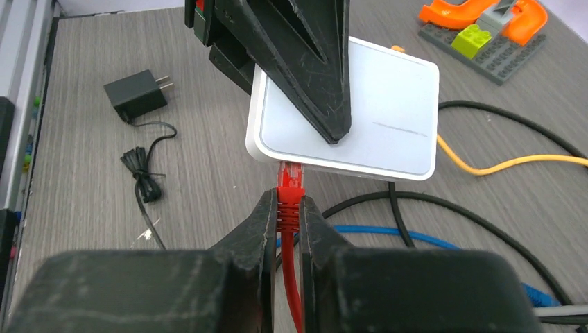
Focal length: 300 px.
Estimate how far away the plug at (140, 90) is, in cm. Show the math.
Physical span ≈ 4.0 cm
Edge pixels: (133, 75), (150, 111)
Apparent span = √((150 − 133)² + (111 − 75)²) = 40 px
Distance from the camera = focal length × physical span ÷ apparent span = 300 × 4.0 ÷ 40 = 30.0 cm
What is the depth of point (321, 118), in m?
0.134
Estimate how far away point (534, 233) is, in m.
0.275
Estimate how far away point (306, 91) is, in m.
0.131
